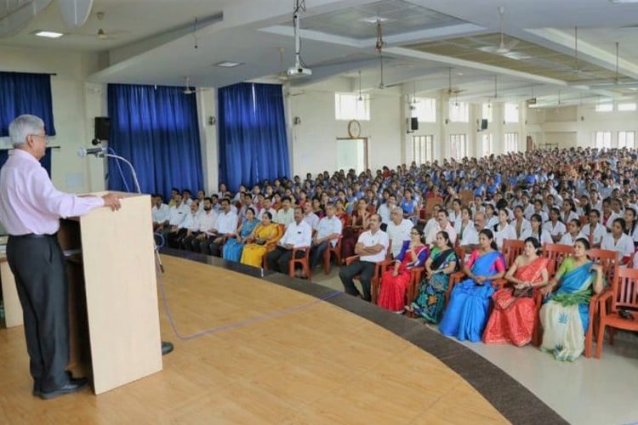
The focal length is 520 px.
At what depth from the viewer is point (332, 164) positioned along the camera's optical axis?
13594 millimetres

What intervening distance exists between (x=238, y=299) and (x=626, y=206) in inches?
191

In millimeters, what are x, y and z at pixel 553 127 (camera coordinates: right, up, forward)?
(11739, 4240, 25844)

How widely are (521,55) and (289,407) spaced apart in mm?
8609

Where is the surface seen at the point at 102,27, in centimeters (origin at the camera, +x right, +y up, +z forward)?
(-275, 235, 655)

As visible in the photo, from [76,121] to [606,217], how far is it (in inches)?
317

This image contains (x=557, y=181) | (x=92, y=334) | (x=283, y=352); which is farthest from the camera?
(x=557, y=181)

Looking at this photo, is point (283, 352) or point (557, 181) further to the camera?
point (557, 181)

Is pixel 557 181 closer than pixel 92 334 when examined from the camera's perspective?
No

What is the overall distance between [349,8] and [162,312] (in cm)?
351

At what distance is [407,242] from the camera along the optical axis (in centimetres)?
518

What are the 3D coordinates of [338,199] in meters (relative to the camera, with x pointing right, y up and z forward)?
(0.28, 0.19, 7.54)

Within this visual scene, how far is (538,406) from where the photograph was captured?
2146 mm

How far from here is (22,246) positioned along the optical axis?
2.07 m

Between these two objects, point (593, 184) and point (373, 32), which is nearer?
point (373, 32)

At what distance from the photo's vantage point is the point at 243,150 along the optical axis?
37.1 ft

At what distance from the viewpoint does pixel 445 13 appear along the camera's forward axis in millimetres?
5129

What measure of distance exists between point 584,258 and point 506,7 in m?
2.50

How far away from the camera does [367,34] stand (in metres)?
6.64

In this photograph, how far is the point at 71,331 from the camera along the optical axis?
243 centimetres

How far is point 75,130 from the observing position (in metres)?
8.63

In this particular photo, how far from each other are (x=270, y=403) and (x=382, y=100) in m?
13.5

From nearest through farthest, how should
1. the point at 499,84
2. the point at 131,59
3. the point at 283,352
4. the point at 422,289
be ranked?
1. the point at 283,352
2. the point at 422,289
3. the point at 131,59
4. the point at 499,84
